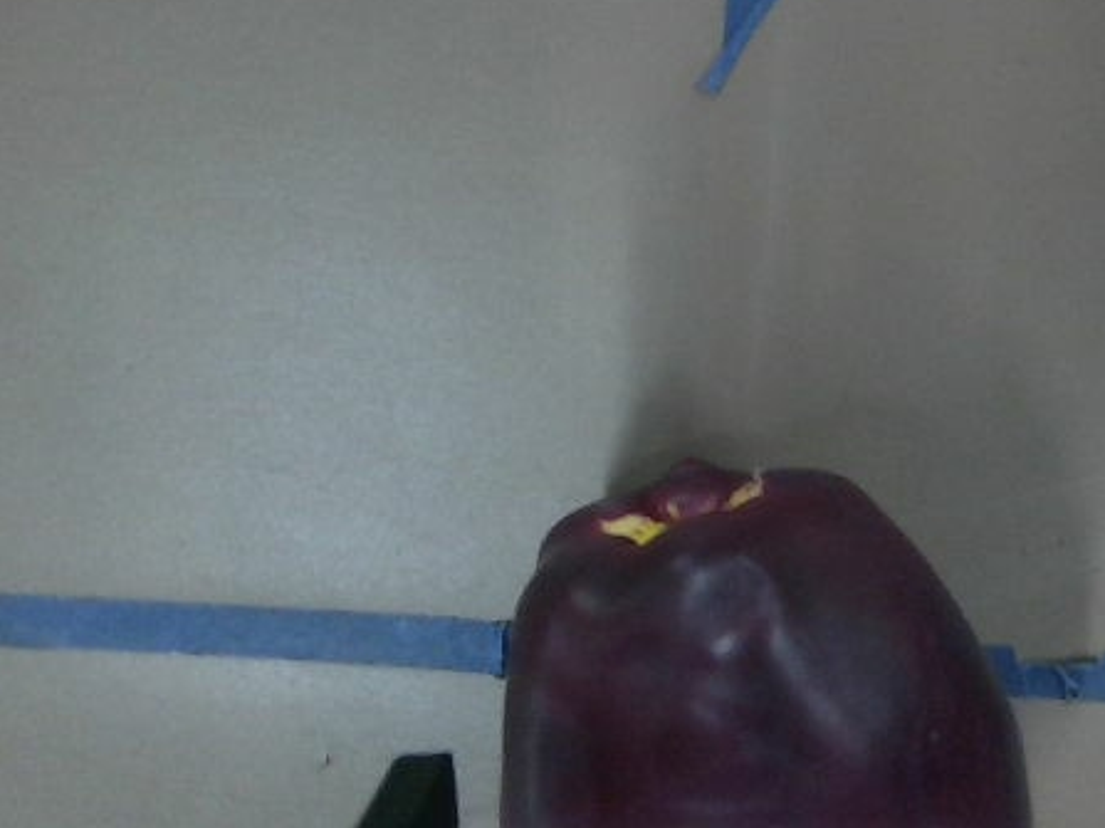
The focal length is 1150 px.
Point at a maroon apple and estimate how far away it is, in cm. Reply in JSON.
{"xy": [767, 755], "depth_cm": 14.4}
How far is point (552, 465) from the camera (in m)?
0.20
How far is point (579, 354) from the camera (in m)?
0.20
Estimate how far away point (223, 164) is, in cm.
18.9
